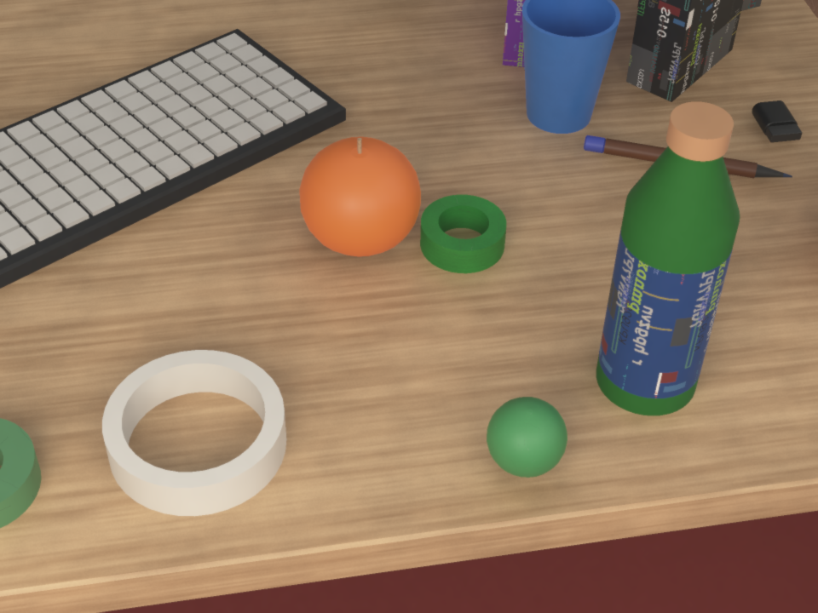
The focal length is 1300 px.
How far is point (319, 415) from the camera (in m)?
0.726
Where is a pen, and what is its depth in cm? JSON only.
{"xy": [654, 151], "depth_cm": 88.5}
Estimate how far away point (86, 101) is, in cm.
90.2
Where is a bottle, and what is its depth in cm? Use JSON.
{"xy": [670, 267], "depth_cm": 65.1}
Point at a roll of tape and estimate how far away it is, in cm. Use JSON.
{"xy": [198, 484], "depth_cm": 66.1}
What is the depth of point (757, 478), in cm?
70.0
